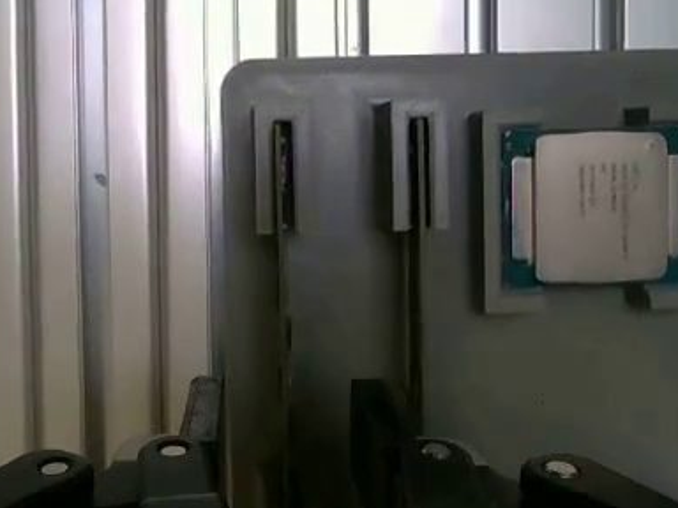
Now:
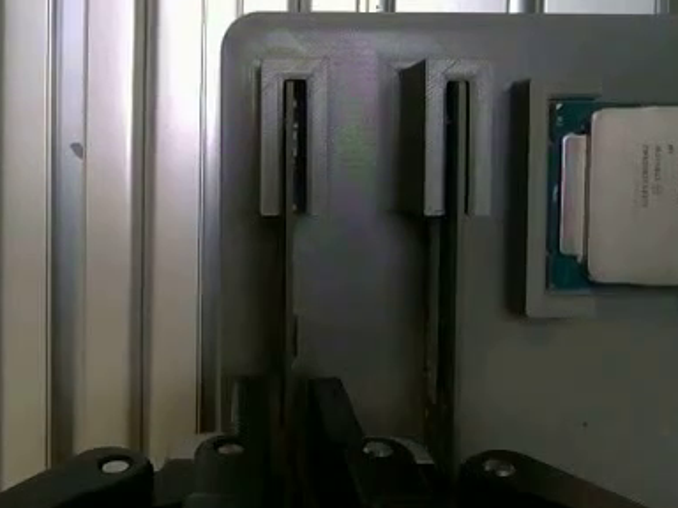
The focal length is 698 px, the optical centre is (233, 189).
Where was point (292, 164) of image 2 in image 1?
[280, 190]
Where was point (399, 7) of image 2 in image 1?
[372, 48]
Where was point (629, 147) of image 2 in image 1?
[568, 167]
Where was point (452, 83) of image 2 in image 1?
[414, 120]
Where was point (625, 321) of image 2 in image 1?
[574, 314]
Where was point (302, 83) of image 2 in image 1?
[288, 124]
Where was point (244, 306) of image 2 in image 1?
[246, 308]
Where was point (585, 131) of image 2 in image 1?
[530, 154]
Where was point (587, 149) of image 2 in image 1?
[532, 169]
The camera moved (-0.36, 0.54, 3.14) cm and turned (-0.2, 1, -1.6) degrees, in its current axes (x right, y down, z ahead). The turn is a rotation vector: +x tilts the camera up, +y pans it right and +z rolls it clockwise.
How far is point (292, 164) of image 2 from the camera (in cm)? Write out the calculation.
Match in image 1: (280, 190)
Lens distortion: small
With the camera's turn undone = (280, 190) rotated by (0.2, -1, 1.6) degrees = (268, 189)
Parallax in y = 189 - 164 = 25 px
Pixels from centre = 189 - 189 = 0 px
Depth = (focal length * move down - pixels from centre * move ahead) / parallax = (698 * 0.54 - 0 * 3.14) / 25 = (376.92 - 0) / 25 = 376.92 / 25 = 15.1 cm
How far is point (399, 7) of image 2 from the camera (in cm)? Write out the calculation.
Match in image 1: (372, 48)
Lens distortion: small
With the camera's turn undone = (372, 48) rotated by (0.2, -1, 1.6) degrees = (363, 50)
Parallax in y = 50 - 7 = 43 px
Pixels from centre = 50 - 189 = -139 px
Depth = (focal length * move down - pixels from centre * move ahead) / parallax = (698 * 0.54 - (-139) * 3.14) / 43 = (376.92 - (-436.46)) / 43 = 813.38 / 43 = 18.9 cm
